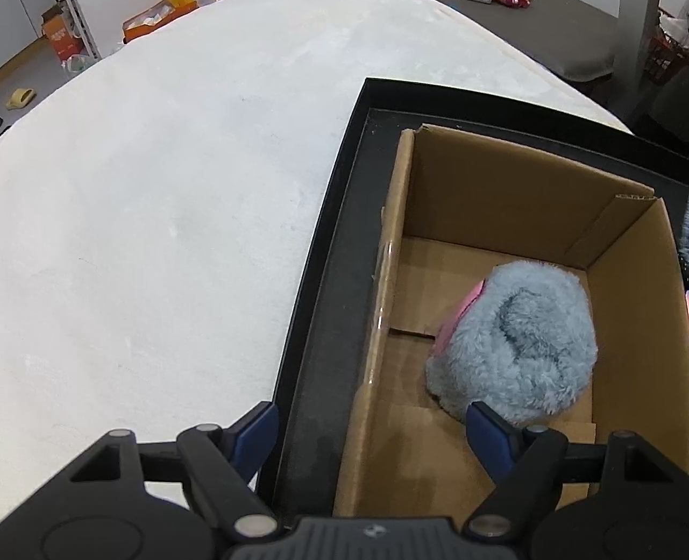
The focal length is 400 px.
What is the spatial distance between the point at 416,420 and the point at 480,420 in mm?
101

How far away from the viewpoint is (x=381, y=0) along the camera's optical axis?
1.512ft

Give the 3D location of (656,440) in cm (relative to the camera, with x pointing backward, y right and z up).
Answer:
(-14.0, 15.4, -7.7)

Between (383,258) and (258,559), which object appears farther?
(383,258)

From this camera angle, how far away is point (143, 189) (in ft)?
1.044

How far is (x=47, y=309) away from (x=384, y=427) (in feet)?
0.938

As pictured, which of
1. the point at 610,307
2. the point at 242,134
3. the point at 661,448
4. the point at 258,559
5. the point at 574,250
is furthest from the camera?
the point at 242,134

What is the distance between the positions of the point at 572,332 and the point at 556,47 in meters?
0.526

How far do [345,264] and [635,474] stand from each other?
21.9 centimetres

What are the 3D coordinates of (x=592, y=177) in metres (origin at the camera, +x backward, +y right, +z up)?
(-0.183, 0.134, 0.059)

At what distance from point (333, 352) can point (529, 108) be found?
0.264 m

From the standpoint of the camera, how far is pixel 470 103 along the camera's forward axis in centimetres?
31.4

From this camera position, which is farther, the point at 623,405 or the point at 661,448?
the point at 623,405

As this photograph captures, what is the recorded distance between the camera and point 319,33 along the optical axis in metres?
0.424

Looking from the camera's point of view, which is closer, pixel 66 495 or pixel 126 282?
pixel 66 495

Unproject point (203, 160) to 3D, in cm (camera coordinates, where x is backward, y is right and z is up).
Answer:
(-32.8, -12.5, 10.7)

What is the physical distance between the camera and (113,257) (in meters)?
0.286

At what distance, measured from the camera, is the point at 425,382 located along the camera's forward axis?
225mm

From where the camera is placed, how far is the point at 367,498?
195mm

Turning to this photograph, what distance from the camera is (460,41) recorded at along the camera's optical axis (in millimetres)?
402

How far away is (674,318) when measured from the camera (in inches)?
5.84

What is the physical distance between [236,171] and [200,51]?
0.252 meters

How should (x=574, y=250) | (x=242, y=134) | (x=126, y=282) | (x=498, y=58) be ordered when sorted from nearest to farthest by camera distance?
(x=574, y=250), (x=126, y=282), (x=242, y=134), (x=498, y=58)
